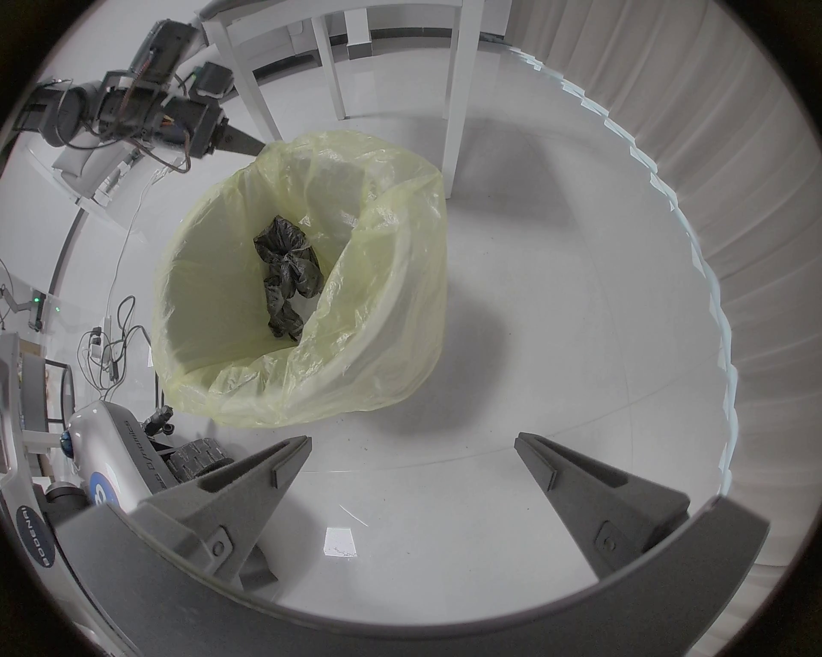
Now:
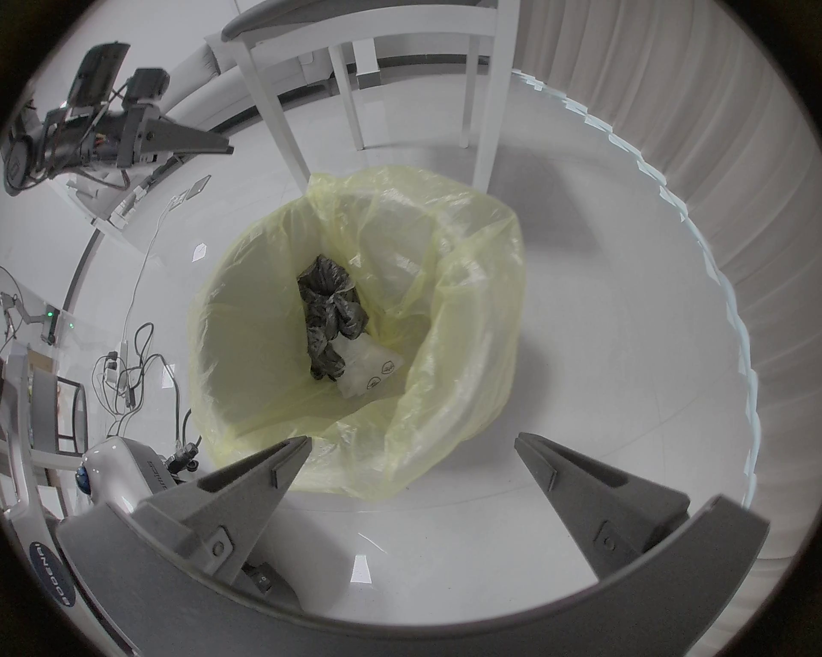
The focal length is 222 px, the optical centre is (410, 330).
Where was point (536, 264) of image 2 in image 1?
[507, 235]
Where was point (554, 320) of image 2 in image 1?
[520, 291]
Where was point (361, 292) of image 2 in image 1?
[317, 251]
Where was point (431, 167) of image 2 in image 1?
[411, 138]
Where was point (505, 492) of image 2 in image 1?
[461, 459]
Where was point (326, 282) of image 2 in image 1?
[284, 243]
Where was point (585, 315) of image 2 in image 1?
[554, 288]
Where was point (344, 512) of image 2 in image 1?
[305, 471]
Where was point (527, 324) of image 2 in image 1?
[492, 293]
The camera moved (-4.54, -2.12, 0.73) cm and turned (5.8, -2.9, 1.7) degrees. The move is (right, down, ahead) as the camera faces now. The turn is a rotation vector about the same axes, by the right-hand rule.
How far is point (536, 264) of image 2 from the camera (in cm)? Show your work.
Same point in image 1: (507, 235)
Lens distortion: too large to triangulate
Depth by eye ~ 40.8 cm
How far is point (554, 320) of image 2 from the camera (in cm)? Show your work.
Same point in image 1: (520, 291)
Lens distortion: too large to triangulate
Depth by eye ~ 36.8 cm
